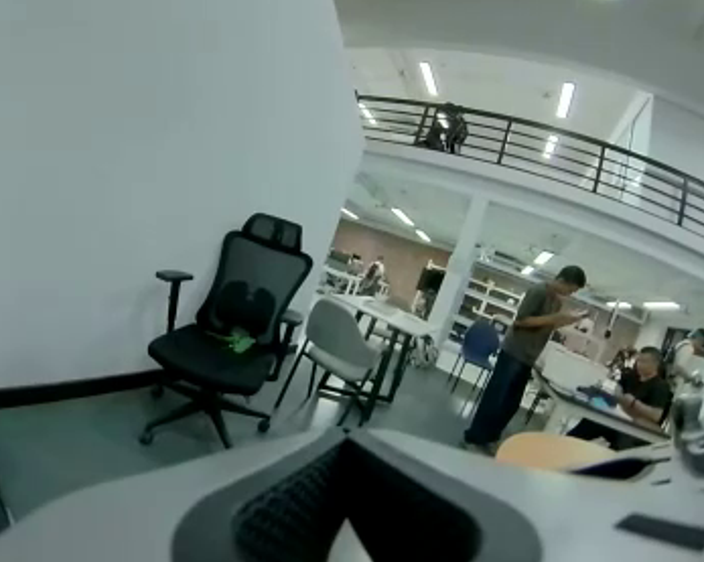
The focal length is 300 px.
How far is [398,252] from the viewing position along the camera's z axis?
233.09 inches

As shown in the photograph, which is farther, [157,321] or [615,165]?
[615,165]

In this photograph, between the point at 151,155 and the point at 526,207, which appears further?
the point at 526,207

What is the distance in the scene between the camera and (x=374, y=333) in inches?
107.95

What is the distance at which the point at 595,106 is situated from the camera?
3274mm

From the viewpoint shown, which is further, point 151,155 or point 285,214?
point 285,214

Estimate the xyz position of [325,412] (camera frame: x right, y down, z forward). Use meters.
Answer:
(-0.175, 0.878, 1.934)

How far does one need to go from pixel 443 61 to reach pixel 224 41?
405.9 cm

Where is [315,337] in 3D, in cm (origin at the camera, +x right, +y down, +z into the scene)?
(-19.9, 31.1, 164.4)

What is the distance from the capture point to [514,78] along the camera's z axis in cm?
359.0

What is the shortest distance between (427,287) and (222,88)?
4524 mm

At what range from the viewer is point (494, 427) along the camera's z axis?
6.588 feet

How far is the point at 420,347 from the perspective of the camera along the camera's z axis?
3596 millimetres

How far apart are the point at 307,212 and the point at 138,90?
4.353 ft

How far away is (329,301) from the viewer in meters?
1.585

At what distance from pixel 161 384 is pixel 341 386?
134.6 centimetres

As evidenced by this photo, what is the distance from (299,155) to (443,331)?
2863mm

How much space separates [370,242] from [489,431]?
4607 millimetres

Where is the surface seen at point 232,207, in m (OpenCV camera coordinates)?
(-0.637, -0.390, 1.544)

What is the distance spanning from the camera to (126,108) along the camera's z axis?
904mm

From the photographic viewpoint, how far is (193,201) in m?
1.333

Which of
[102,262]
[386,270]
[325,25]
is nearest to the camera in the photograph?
[102,262]

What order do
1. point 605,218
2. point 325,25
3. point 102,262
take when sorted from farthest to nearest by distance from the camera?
point 605,218 → point 325,25 → point 102,262
